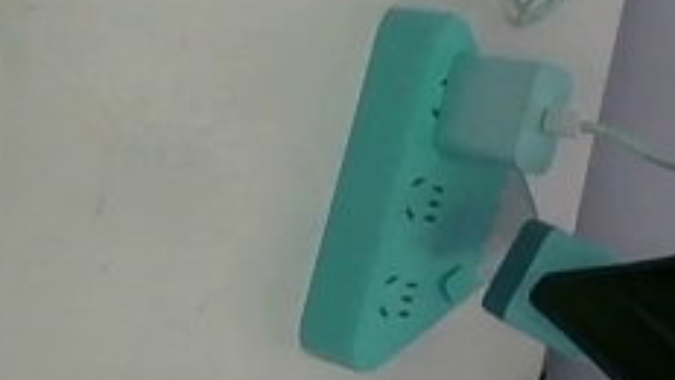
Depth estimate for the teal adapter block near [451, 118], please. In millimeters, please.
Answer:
Approximately 462mm.
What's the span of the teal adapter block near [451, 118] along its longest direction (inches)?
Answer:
Looks like 5.4in.
